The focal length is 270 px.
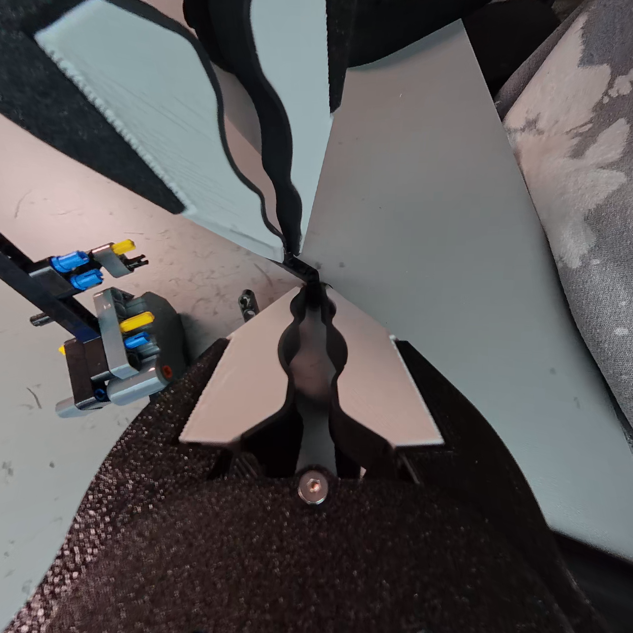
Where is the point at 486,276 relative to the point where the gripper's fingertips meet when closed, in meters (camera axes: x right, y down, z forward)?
(0.098, -0.009, 0.001)

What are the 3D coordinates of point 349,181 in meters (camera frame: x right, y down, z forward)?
(0.021, -0.087, 0.171)

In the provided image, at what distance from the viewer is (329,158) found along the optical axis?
0.17m

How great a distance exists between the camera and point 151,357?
0.12 metres

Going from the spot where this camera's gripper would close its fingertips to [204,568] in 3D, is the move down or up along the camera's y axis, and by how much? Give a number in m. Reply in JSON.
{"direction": "down", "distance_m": 0.054}

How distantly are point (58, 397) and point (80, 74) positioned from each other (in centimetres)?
16.4

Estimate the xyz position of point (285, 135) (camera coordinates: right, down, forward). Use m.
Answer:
(-0.010, -0.059, 0.087)

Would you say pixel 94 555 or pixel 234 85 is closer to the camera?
pixel 94 555

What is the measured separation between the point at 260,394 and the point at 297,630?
0.05 meters

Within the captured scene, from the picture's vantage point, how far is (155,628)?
36 mm

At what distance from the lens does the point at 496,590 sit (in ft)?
0.13

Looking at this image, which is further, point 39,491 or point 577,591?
point 39,491

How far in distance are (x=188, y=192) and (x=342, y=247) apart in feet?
0.33

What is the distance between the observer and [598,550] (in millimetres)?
121

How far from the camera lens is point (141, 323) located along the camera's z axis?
0.381ft

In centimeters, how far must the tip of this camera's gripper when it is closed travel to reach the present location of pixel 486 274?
9.9

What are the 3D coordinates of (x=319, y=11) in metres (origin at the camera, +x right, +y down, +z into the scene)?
(0.001, -0.078, 0.068)

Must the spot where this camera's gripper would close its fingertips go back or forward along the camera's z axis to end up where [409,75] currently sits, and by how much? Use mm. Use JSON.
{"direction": "forward", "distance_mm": 34}

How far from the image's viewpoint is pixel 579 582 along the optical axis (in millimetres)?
107

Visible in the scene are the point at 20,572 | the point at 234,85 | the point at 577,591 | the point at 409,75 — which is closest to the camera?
the point at 577,591

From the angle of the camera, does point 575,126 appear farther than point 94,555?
Yes

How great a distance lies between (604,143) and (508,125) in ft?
0.23

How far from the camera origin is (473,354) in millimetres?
145

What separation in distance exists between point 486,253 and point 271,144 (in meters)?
0.13

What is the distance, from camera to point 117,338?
4.42 inches

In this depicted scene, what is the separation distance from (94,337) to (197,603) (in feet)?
0.36

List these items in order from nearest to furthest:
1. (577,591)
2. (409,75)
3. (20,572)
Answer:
(577,591), (20,572), (409,75)
